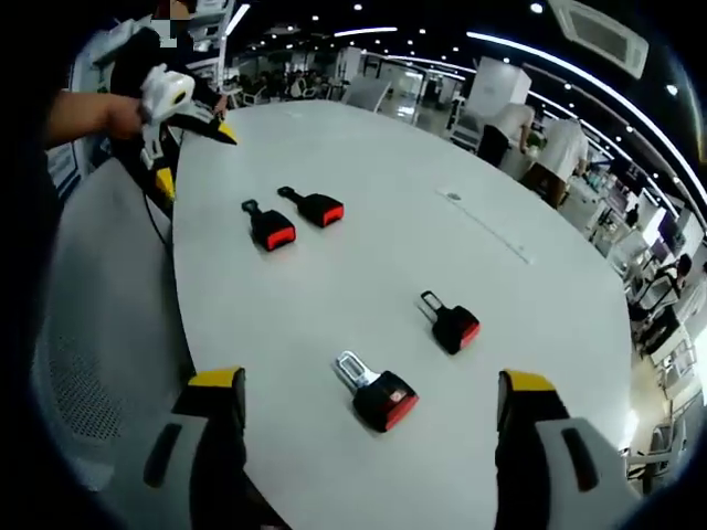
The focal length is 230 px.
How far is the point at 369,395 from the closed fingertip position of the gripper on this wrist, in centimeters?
8.2

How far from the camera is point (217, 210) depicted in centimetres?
36.1

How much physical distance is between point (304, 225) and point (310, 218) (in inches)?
0.70

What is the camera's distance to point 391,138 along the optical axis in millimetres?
819

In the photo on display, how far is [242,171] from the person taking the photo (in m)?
0.470

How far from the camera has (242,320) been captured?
0.239 meters

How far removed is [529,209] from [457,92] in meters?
4.725

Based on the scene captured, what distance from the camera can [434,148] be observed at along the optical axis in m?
0.841

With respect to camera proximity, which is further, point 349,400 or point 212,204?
point 212,204

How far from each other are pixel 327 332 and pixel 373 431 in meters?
0.117

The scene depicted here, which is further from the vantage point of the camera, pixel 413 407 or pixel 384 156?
pixel 384 156

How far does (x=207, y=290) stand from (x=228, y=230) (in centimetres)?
12.1

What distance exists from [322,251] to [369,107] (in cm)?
153.9

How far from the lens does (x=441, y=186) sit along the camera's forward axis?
1.868 feet

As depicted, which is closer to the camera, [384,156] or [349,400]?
[349,400]

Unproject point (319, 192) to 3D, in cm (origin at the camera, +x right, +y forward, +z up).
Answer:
(-8.1, 44.0, 15.5)

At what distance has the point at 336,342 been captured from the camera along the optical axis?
244 mm

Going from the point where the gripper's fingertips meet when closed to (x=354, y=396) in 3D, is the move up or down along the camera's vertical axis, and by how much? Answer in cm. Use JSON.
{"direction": "down", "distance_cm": 6.1}

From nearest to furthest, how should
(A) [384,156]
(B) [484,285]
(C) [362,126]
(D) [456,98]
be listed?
1. (B) [484,285]
2. (A) [384,156]
3. (C) [362,126]
4. (D) [456,98]

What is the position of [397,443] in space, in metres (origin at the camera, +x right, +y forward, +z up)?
(0.035, 0.178, -0.165)

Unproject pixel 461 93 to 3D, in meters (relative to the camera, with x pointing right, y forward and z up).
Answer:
(2.063, 3.452, 3.664)

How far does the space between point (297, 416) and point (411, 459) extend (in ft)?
0.387

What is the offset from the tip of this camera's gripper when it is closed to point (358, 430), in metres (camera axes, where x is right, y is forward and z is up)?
(-0.006, 0.058, -0.088)

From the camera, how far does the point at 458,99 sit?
3.498 m

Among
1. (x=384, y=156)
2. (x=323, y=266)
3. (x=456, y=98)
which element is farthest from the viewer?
(x=456, y=98)

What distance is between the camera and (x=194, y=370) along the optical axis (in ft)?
0.614

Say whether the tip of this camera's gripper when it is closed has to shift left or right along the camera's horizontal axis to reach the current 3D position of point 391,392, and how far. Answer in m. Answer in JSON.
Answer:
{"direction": "right", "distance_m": 0.024}
